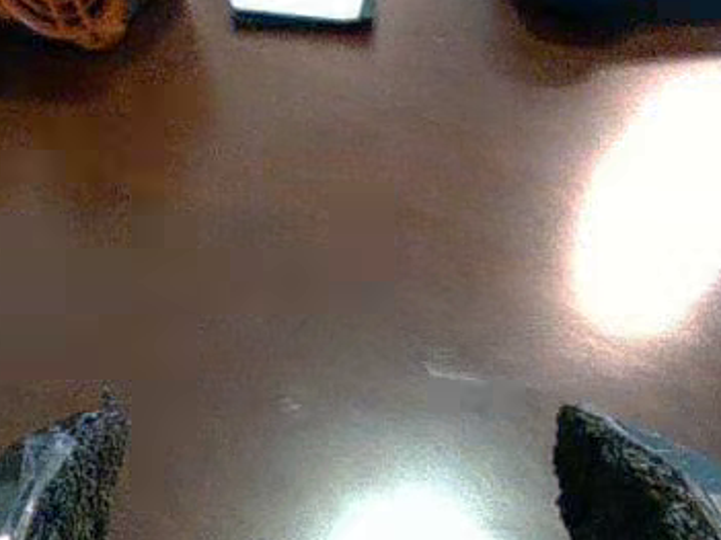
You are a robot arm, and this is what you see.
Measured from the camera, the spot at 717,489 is 87 millimeters away.
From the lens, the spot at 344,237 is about 249 millimeters away.
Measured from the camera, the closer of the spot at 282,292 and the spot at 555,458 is the spot at 555,458.
